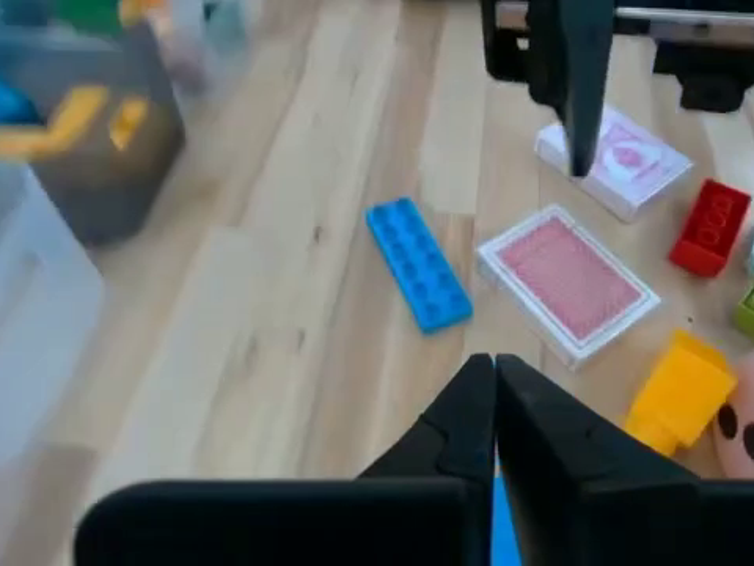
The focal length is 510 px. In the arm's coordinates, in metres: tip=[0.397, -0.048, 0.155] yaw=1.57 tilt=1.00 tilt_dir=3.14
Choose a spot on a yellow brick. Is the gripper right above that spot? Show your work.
Yellow brick: pixel (691, 382)
Going straight down, the gripper lands at: (473, 536)
Gap right in the image ≈ 0.102 m
Gap up in the image ≈ 0.058 m
Image right, in the arm's axes = (cos(yaw), sin(yaw)) = (cos(1.57), sin(1.57)) = (0.001, 1.000)
Image up, in the arm's axes = (-sin(yaw), cos(yaw)) = (-1.000, 0.001)
Move = gap right × image right + gap up × image up = 0.102 × (0.001, 1.000) + 0.058 × (-1.000, 0.001) = (-0.058, 0.102) m
New position = tip + move = (0.397, -0.048) + (-0.058, 0.102) = (0.339, 0.054) m
Length of the move = √((-0.058)² + 0.102²) = 0.117 m
Lined up (within 0.02 m)? 0.117 ≥ 0.02, so no
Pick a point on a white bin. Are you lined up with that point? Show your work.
White bin: pixel (25, 283)
Going straight down, the gripper lands at: (473, 536)
Gap right in the image ≈ -0.216 m
Gap up in the image ≈ 0.097 m
Image right, in the arm's axes = (cos(yaw), sin(yaw)) = (cos(1.57), sin(1.57)) = (0.001, 1.000)
Image up, in the arm's axes = (-sin(yaw), cos(yaw)) = (-1.000, 0.001)
Move = gap right × image right + gap up × image up = -0.216 × (0.001, 1.000) + 0.097 × (-1.000, 0.001) = (-0.097, -0.216) m
New position = tip + move = (0.397, -0.048) + (-0.097, -0.216) = (0.300, -0.264) m
Length of the move = √((-0.097)² + (-0.216)²) = 0.237 m
Lined up (within 0.02 m)? 0.237 ≥ 0.02, so no
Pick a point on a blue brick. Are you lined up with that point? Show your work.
Blue brick: pixel (434, 291)
Going straight down, the gripper lands at: (473, 536)
Gap right in the image ≈ -0.021 m
Gap up in the image ≈ 0.129 m
Image right, in the arm's axes = (cos(yaw), sin(yaw)) = (cos(1.57), sin(1.57)) = (0.001, 1.000)
Image up, in the arm's axes = (-sin(yaw), cos(yaw)) = (-1.000, 0.001)
Move = gap right × image right + gap up × image up = -0.021 × (0.001, 1.000) + 0.129 × (-1.000, 0.001) = (-0.129, -0.021) m
New position = tip + move = (0.397, -0.048) + (-0.129, -0.021) = (0.268, -0.069) m
Length of the move = √((-0.129)² + (-0.021)²) = 0.131 m
Lined up (within 0.02 m)? 0.131 ≥ 0.02, so no
